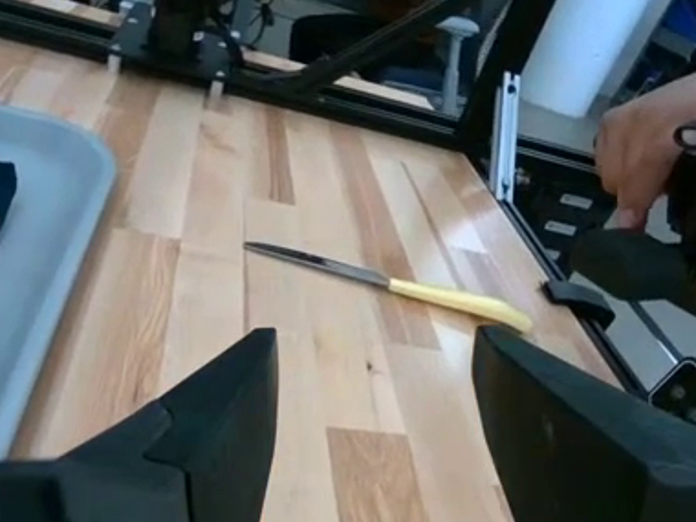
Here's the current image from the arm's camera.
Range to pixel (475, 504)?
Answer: Approximately 302mm
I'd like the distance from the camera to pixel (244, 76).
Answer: Approximately 644mm
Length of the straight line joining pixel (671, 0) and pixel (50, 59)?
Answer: Approximately 5189mm
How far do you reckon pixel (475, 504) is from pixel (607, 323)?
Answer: Approximately 265mm
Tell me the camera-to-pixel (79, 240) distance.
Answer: Approximately 331mm
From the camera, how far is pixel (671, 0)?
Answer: Approximately 4567mm
